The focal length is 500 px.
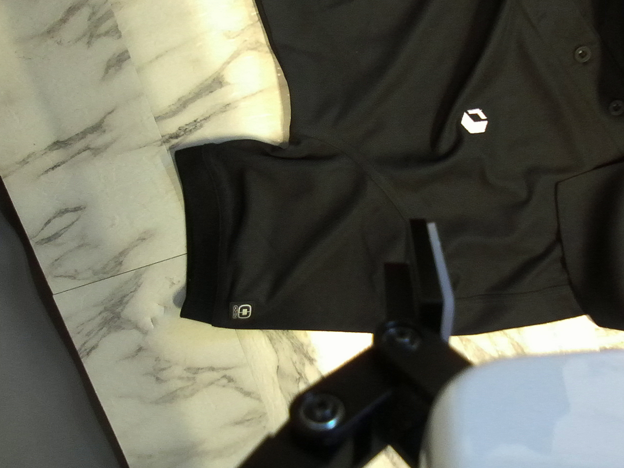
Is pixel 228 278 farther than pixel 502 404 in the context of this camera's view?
Yes

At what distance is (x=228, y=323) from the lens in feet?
1.52

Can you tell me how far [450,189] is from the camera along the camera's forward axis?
0.41 metres

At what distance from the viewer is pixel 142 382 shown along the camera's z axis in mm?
500

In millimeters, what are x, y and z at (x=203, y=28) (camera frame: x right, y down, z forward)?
(-88, -168, 428)

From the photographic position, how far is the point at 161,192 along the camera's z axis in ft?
1.51

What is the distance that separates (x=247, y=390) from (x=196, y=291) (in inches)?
4.23

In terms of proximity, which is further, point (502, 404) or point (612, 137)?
point (612, 137)

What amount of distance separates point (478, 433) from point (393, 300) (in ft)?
0.18

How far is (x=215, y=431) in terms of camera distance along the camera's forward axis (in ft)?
1.63

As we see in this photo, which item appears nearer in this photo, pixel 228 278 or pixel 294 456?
pixel 294 456

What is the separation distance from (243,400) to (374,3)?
14.52 inches

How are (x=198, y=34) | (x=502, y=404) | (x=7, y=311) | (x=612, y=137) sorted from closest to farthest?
(x=502, y=404) → (x=612, y=137) → (x=198, y=34) → (x=7, y=311)

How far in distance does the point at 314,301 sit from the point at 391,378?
0.35 meters

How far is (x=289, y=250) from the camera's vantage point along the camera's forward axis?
0.45 meters

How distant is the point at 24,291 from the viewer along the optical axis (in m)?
0.49

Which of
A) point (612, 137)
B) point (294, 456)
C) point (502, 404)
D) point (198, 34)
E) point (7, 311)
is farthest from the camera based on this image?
point (7, 311)

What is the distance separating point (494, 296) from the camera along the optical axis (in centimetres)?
41.8

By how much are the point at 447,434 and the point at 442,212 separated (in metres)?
0.37

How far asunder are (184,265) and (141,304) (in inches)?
2.30

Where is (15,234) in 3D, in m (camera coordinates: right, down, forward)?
(-0.272, 0.001, 0.497)

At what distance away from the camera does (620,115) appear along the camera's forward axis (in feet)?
1.23

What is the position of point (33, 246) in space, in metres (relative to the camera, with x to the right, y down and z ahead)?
(-0.253, 0.012, 0.492)
